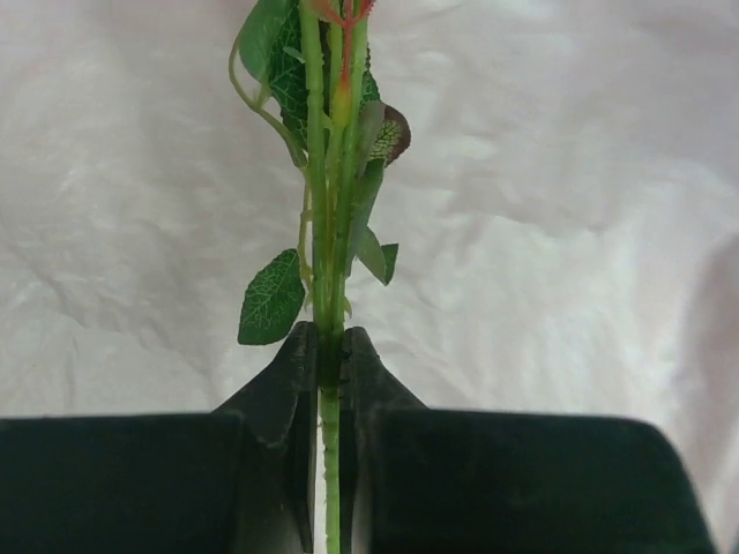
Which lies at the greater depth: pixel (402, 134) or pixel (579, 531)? Pixel (402, 134)
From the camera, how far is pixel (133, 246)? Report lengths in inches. Roughly 8.4 in
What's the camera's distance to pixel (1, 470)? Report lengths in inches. Roughly 1.2 in
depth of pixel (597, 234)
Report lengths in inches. Roughly 10.4 in
